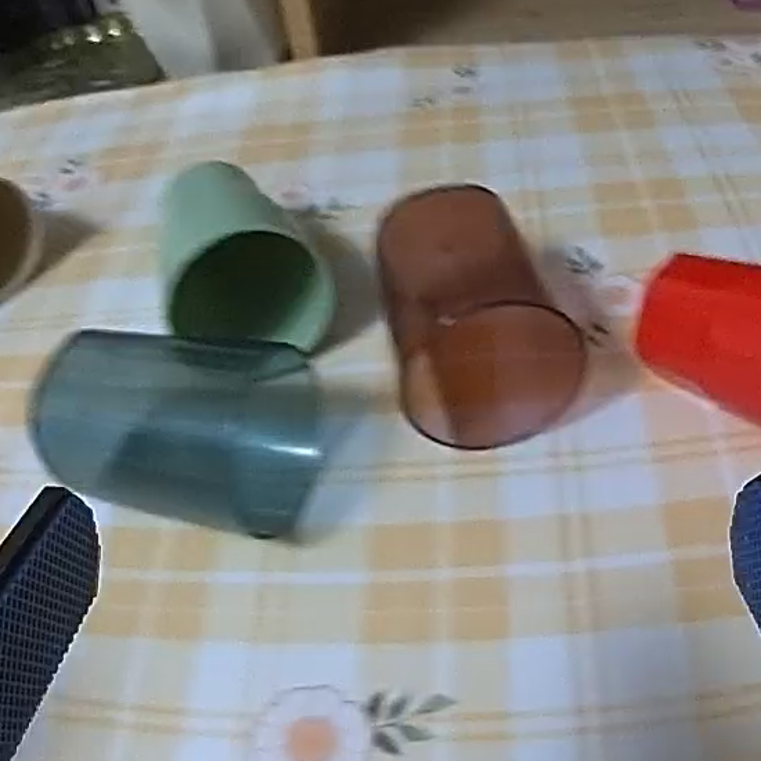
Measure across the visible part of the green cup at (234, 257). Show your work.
True size ≈ 6.9 cm
Edge pixels: (161, 257), (323, 257)
Apparent size = 323 - 161 = 162 px
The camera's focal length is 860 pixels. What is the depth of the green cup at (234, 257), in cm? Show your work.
Distance = focal length * true size / apparent size = 860 * 6.9 / 162 = 36.6 cm
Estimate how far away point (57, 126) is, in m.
0.61
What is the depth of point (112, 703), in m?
0.25
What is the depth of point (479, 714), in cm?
23.6
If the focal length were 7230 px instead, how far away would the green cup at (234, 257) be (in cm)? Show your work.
Distance = focal length * true size / apparent size = 7230 * 6.9 / 162 = 307.9 cm
